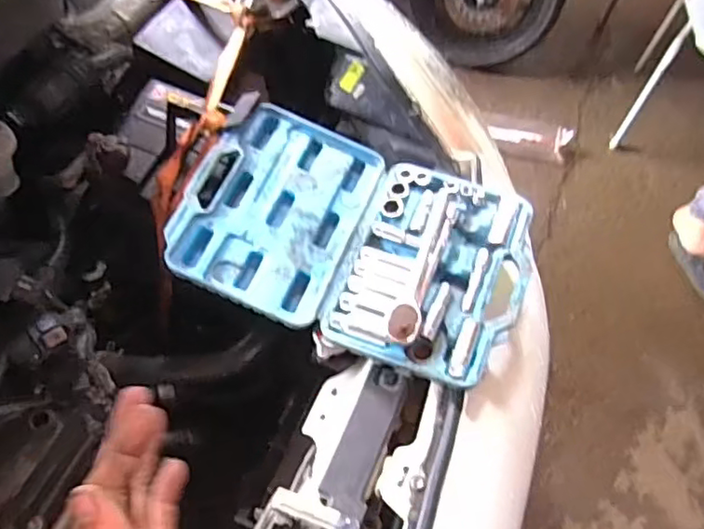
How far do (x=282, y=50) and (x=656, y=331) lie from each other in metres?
1.188

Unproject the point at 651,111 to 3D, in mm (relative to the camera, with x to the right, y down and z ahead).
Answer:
(965, -494, 1981)

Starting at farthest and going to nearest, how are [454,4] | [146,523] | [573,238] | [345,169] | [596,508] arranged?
[454,4]
[573,238]
[596,508]
[345,169]
[146,523]

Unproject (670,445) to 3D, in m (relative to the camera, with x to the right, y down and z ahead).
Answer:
(0.736, 0.419, 1.423)

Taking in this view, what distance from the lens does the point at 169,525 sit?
0.345 m

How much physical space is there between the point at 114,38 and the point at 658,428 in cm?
139.2

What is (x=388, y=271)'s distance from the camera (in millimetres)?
678

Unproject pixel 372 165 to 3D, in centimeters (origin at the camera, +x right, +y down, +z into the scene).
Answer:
(2.6, -12.2, 75.7)

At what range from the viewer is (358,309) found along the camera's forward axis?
66.2 cm

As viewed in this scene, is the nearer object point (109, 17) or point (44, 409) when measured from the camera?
point (44, 409)

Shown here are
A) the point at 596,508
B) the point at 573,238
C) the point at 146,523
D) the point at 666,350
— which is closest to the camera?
the point at 146,523

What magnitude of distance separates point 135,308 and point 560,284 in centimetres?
112.5

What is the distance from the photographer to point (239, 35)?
844 mm

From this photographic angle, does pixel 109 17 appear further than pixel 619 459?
No

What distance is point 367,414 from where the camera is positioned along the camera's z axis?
64.2 cm

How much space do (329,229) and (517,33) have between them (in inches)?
59.11

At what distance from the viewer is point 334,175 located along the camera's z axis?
0.738 m

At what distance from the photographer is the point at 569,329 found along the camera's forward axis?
1.544 meters

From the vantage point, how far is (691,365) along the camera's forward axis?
4.992 ft

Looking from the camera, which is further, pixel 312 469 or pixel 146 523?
pixel 312 469

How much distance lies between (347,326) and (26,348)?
0.325m

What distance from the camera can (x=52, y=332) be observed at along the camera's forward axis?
24.36 inches

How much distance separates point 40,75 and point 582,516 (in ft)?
4.265
